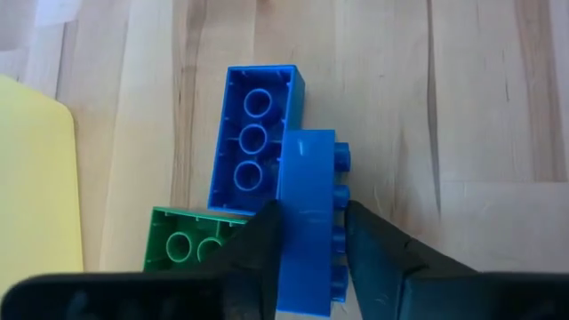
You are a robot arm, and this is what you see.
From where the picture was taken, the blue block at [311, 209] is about 4.0 inches away.
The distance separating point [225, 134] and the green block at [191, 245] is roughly 1.9 inches.
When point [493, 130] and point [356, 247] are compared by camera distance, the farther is point [493, 130].
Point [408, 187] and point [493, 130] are 1.6 inches apart.
